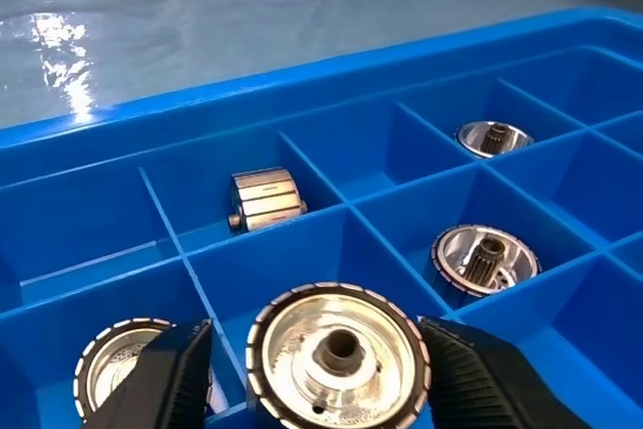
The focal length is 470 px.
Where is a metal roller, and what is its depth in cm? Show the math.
Pixel: (339, 376)
Edge pixels: (248, 377), (430, 377)
Span in pixels = 430 − 248 = 182 px
Actual span ≈ 3.5 cm
Distance = focal length × actual span / span in pixels = 470 × 3.5 / 182 = 9.0 cm
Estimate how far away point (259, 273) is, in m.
0.149
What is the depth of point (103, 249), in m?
0.169
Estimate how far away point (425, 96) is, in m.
0.194
